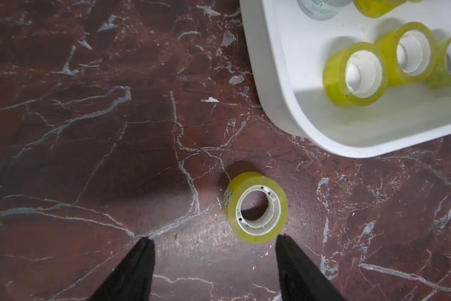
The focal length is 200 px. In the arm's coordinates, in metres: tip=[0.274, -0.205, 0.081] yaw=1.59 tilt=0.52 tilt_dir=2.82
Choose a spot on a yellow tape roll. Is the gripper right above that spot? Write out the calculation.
Yellow tape roll: at (255, 231)
Spot straight below the gripper: (198, 199)
Gap right in the picture ~ 0.042 m
Gap up in the picture ~ -0.021 m
Picture right, in the arm's axes = (cos(yaw), sin(yaw)) = (cos(1.59), sin(1.59)) = (-0.019, 1.000)
Picture up, in the arm's axes = (-sin(yaw), cos(yaw)) = (-1.000, -0.019)
Move = gap right * picture right + gap up * picture up = 0.042 * (-0.019, 1.000) + (-0.021) * (-1.000, -0.019) = (0.020, 0.042) m
Goal = tip + move = (0.274, -0.205) + (0.020, 0.042) = (0.294, -0.163) m
Length of the move = sqrt(0.020**2 + 0.042**2) = 0.047 m
Lined up (within 0.02 m)? 0.047 >= 0.02, so no
